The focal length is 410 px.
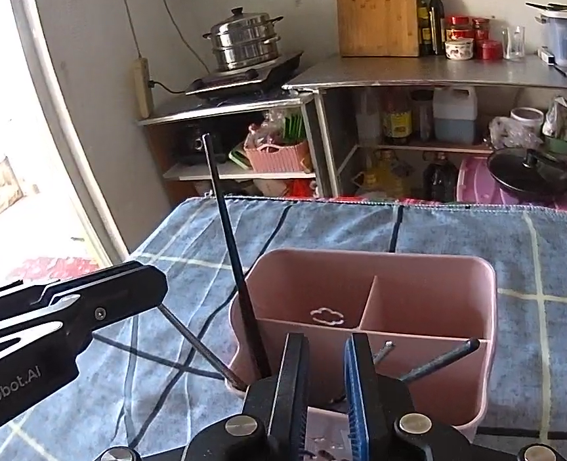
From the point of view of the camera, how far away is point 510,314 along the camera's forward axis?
0.34 meters

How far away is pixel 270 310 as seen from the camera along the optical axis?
0.26 metres

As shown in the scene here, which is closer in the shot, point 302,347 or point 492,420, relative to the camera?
point 302,347

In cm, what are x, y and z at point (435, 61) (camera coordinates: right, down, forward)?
(50.7, -58.6, 123.0)

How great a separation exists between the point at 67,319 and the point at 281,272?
0.17 meters

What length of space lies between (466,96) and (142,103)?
1.22m

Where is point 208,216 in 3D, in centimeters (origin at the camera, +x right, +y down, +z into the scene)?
(-11.9, -2.3, 63.4)

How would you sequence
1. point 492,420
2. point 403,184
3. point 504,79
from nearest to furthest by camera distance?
point 492,420 → point 504,79 → point 403,184

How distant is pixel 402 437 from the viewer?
2.79 inches

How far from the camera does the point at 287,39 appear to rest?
5.207 ft

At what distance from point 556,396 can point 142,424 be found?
36.6 cm

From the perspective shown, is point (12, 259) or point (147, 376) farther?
point (12, 259)

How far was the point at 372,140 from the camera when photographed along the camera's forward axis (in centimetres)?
152.2

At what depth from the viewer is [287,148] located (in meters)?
1.32

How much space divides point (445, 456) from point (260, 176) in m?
1.41

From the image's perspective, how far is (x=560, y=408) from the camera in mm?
241

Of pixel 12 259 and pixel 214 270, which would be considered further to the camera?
pixel 12 259

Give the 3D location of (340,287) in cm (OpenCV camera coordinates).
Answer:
(3.8, 3.8, 26.5)

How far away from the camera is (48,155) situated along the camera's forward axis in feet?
4.46

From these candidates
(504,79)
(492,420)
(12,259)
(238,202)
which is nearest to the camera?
(492,420)

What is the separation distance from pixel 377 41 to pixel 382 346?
1420 mm

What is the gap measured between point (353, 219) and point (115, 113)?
123.1 cm

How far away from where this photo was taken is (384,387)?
93 mm
